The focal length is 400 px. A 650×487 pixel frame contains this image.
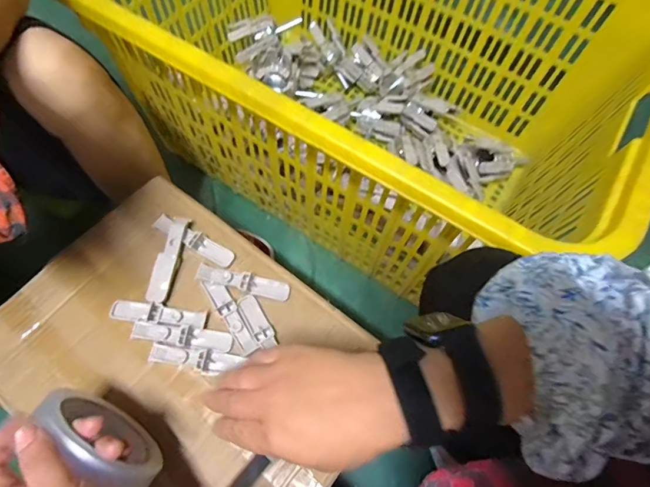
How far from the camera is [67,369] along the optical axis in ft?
1.268

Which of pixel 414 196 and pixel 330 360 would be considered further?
pixel 414 196

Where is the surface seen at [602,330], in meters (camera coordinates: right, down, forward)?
(0.158, 0.050, 0.236)

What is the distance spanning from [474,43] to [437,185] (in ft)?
1.974

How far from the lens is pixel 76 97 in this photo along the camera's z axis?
417 mm

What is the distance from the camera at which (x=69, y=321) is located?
1.332 ft

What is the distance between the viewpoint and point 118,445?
0.908ft

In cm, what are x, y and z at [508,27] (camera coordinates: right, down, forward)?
(35.1, -41.4, 78.3)

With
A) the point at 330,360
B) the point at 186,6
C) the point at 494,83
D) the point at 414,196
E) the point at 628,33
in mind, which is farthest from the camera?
the point at 494,83

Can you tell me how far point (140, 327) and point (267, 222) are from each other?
0.445 meters

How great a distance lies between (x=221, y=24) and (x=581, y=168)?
76.3 cm

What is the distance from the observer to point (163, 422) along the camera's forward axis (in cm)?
37.2

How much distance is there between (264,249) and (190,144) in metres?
0.238

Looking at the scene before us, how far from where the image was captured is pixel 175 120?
0.694 m

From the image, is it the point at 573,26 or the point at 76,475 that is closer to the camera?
the point at 76,475

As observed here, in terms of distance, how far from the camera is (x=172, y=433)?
1.214 feet

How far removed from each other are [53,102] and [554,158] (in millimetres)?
797

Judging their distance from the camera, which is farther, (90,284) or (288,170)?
(288,170)

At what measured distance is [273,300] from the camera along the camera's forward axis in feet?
1.392

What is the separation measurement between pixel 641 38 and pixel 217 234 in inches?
29.67

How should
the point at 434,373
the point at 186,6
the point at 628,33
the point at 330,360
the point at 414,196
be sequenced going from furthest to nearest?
1. the point at 186,6
2. the point at 628,33
3. the point at 414,196
4. the point at 330,360
5. the point at 434,373

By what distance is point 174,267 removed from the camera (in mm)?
432

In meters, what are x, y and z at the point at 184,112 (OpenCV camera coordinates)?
(-0.230, -0.213, 0.647)
